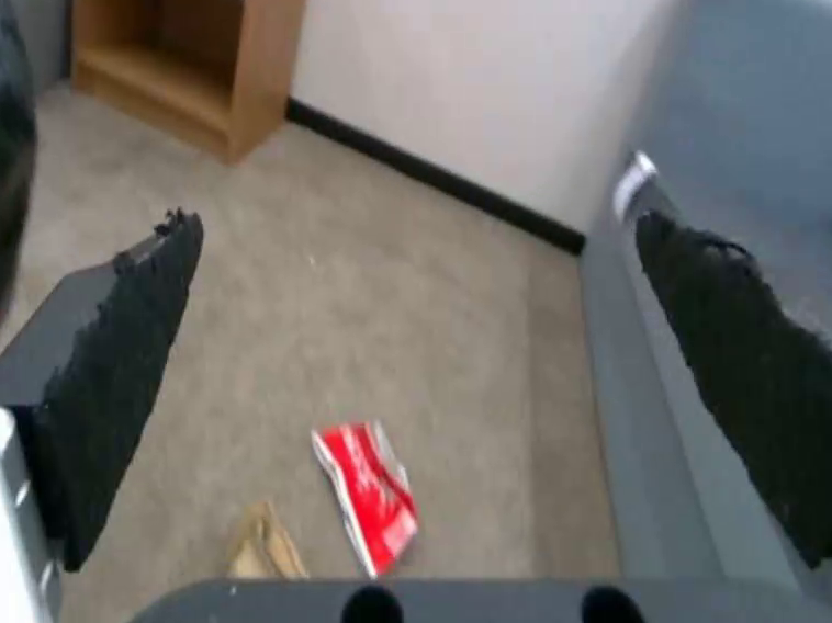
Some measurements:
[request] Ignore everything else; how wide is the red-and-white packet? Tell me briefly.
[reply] Best guess: 8.8 centimeters.
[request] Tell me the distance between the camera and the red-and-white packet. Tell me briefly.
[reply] 64.5 centimeters from the camera.
